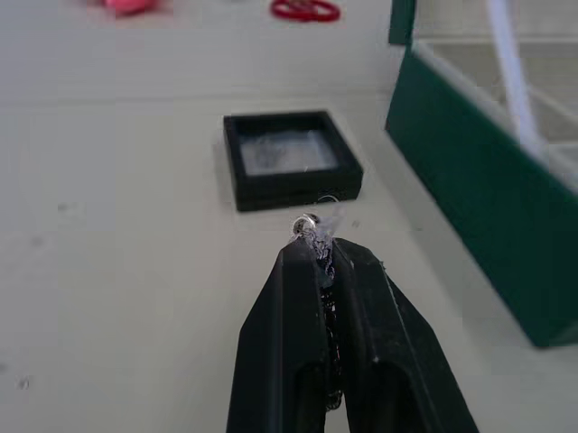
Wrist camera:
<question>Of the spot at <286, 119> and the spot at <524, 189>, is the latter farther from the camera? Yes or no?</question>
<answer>No</answer>
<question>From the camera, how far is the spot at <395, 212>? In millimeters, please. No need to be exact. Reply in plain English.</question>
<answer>The distance from the camera to the spot at <395, 212> comes out to 196 mm.</answer>
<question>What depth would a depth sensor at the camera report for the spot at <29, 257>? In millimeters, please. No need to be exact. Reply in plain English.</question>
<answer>The estimated depth of the spot at <29, 257> from the camera is 160 mm.</answer>
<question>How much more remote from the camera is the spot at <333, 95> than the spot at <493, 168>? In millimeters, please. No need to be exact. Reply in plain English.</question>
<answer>Relative to the camera, the spot at <333, 95> is deeper than the spot at <493, 168> by 140 mm.</answer>
